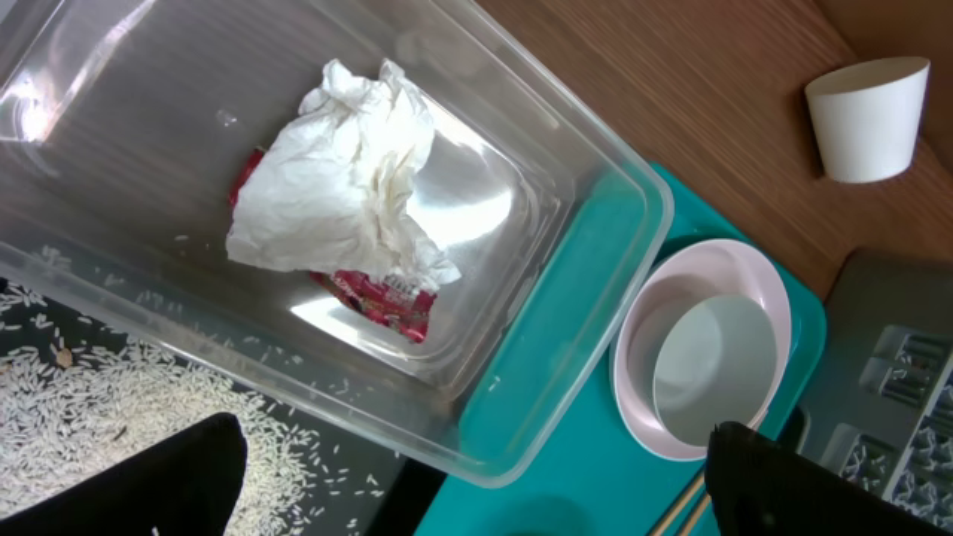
Query: If the white cup at (865, 97) were shoved sideways into the red sauce packet at (395, 304), which side of the white cup at (865, 97) would take the hit, left or right, as the camera sees it?
Result: left
Query: Supposing the image were spun a quarter turn four times, would the white cup at (865, 97) lie to the left or right of the red sauce packet at (395, 304)?
Result: right
Query: If a horizontal line sweeps down the photo from its top edge, which would it touch first, the white cup at (865, 97) or the red sauce packet at (395, 304)?
Result: the white cup
